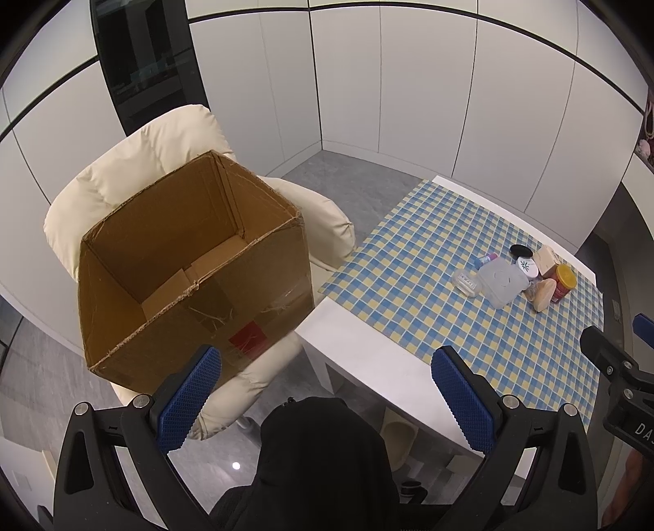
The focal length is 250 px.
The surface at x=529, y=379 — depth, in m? 0.277 m
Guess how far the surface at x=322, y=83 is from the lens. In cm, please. 119.0 cm
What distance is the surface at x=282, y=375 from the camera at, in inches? 30.7 in
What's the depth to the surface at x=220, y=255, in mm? 511 mm
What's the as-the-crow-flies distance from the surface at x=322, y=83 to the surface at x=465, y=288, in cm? 146.6 cm
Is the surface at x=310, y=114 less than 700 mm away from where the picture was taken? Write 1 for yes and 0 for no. 0
